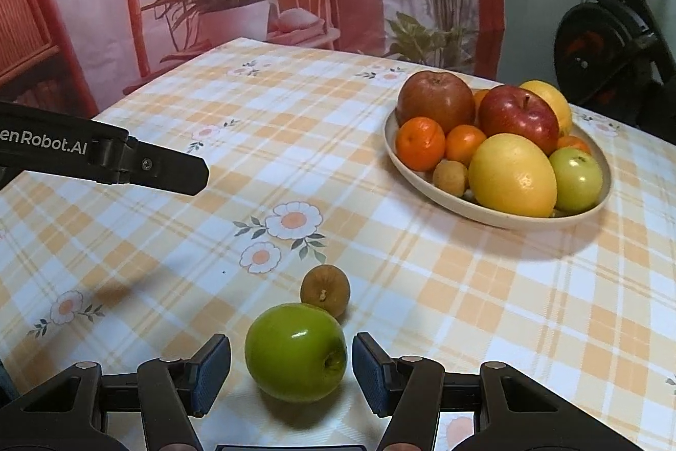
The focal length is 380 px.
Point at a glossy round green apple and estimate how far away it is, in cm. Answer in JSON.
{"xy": [295, 359], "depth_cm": 12.9}
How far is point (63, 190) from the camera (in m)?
0.35
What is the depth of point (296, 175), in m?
0.30
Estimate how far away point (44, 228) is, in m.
0.31
